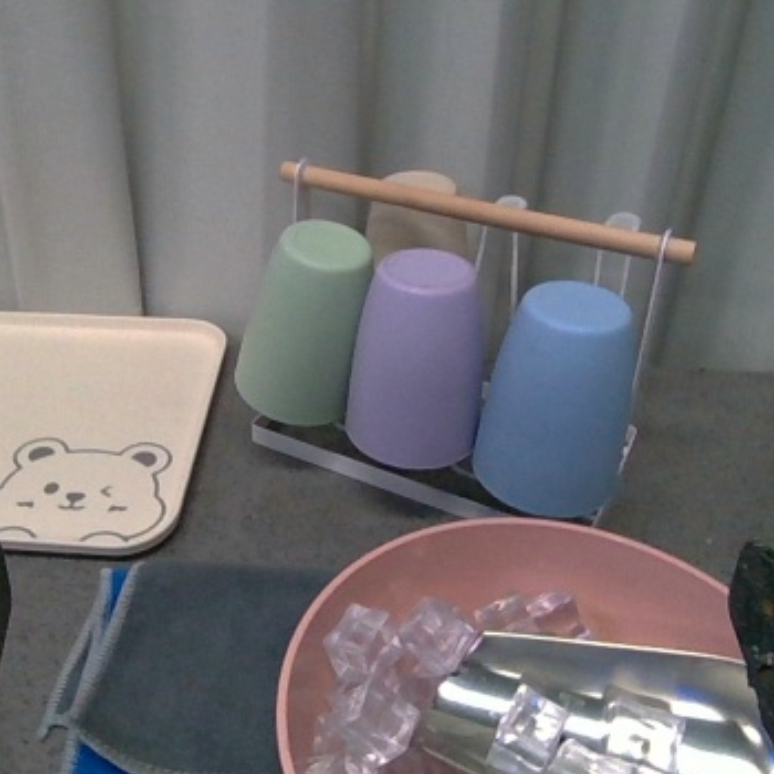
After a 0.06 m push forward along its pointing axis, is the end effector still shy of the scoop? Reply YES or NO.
YES
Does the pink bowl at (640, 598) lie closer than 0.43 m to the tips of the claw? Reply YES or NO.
YES
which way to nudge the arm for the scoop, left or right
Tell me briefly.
Right, that's it.
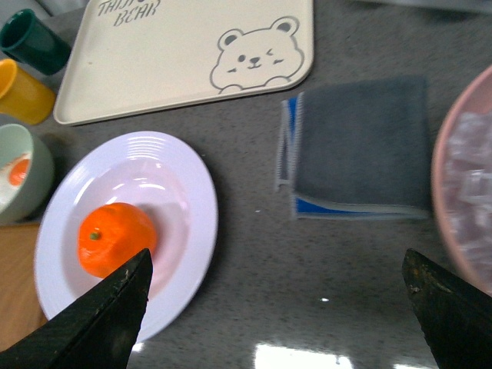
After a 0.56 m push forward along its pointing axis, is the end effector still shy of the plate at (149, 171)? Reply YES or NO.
NO
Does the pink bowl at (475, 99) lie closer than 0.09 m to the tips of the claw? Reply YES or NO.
NO
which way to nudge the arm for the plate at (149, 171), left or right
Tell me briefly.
Left, that's it.
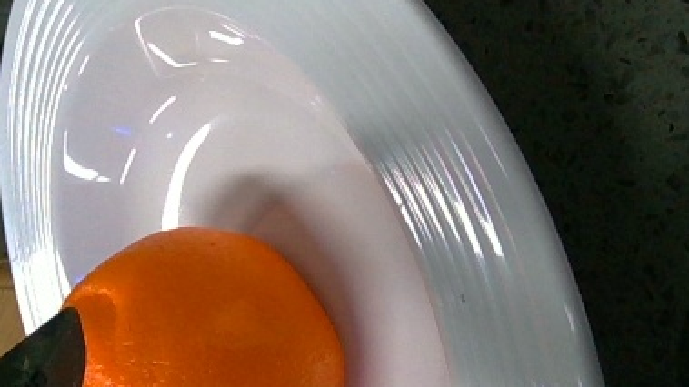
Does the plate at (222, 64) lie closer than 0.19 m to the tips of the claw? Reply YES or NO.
YES
